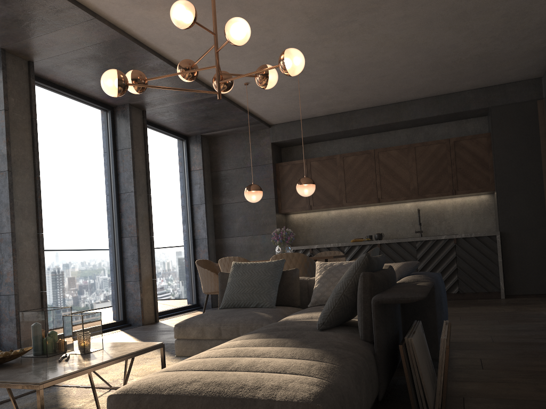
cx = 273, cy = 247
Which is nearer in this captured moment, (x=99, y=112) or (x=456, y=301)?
(x=99, y=112)

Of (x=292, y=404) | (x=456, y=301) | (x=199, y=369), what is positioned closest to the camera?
(x=292, y=404)

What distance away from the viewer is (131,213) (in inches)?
250

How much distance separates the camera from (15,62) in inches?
187

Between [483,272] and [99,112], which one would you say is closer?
[99,112]

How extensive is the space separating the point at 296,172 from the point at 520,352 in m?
5.24

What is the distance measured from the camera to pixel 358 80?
6.22m

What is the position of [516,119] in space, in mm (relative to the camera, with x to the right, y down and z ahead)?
(3440, -1815, 6640)

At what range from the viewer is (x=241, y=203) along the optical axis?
27.0ft

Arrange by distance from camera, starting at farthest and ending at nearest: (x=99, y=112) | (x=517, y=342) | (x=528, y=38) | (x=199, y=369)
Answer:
(x=99, y=112)
(x=528, y=38)
(x=517, y=342)
(x=199, y=369)

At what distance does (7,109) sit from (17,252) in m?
1.40

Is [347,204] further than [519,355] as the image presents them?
Yes

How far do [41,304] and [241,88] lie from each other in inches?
142

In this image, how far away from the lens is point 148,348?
2747 mm

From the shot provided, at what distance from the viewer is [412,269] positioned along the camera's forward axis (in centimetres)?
347

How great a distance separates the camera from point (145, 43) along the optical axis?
4.80 m

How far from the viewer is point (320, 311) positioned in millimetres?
3445

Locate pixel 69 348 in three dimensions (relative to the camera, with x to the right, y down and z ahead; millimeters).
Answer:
(-1158, 572, 2680)

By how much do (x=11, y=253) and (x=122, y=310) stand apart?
2032 millimetres

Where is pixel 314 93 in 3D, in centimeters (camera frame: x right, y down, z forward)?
(59, -216, 662)

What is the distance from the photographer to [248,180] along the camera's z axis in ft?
26.8

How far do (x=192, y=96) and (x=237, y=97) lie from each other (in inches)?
25.6

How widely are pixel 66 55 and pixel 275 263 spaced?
3.09m
